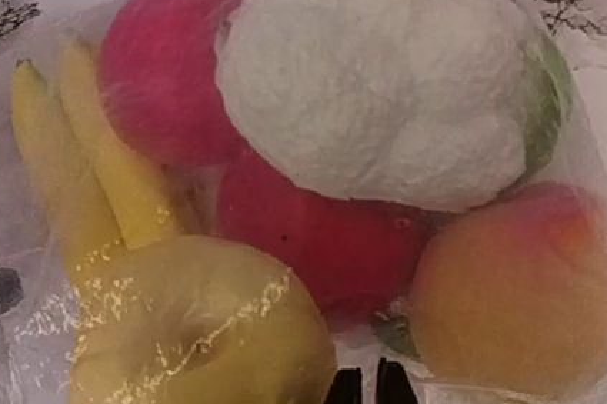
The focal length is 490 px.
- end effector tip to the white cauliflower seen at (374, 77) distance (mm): 73
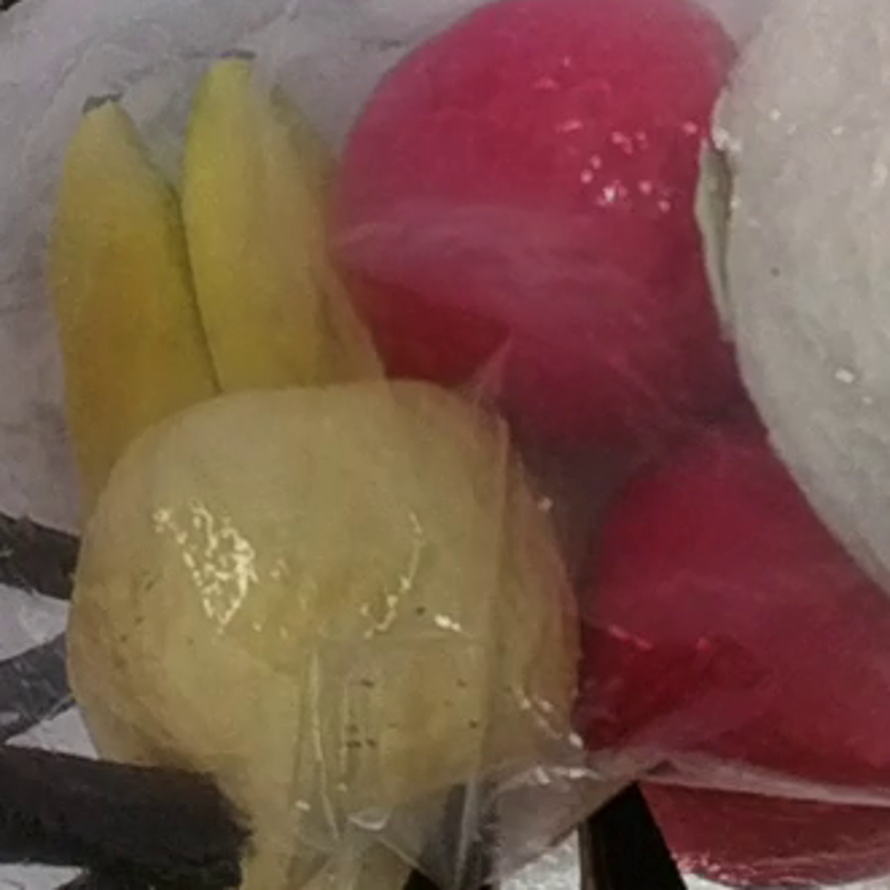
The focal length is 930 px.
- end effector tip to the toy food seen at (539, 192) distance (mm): 73
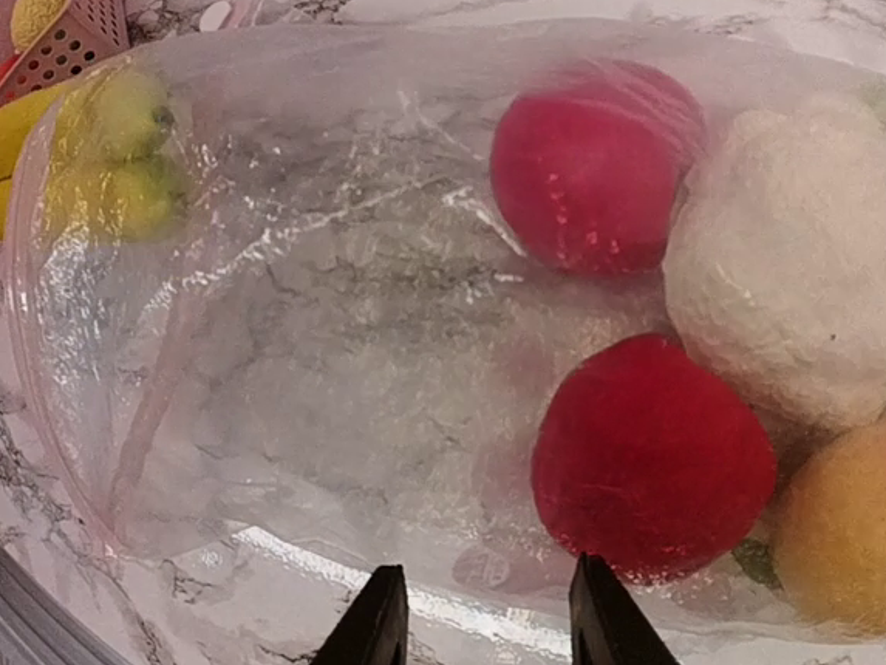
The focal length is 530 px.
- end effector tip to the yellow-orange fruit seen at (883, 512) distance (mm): 112
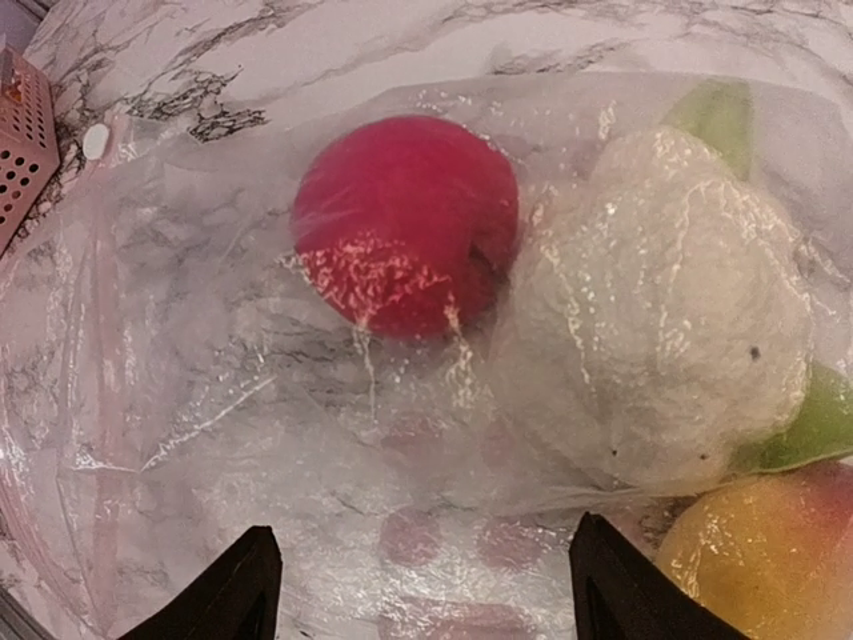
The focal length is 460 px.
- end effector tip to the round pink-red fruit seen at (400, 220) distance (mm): 86
